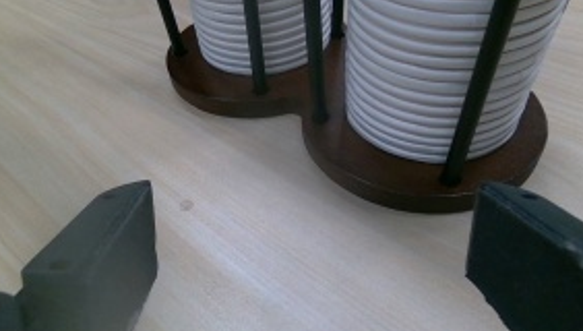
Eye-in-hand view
For the surface at (309,112) and the surface at (503,191), whose distance to the camera is larger?
The surface at (309,112).
For the surface at (178,156) and the surface at (13,46), whose distance to the camera is larger?
The surface at (13,46).
For the surface at (548,77) and the surface at (294,185), whose distance to the camera is larger?
The surface at (548,77).
Estimate the distance between the camera and the surface at (125,154). I need it in cm.
22.0 cm.
If I drew a straight line from the surface at (294,185) to the surface at (178,156), how long would it be, in cm?
6.0 cm.
Please compute the straight-line distance between the surface at (13,46) and the surface at (125,154). I need it in cm.
16.2 cm.
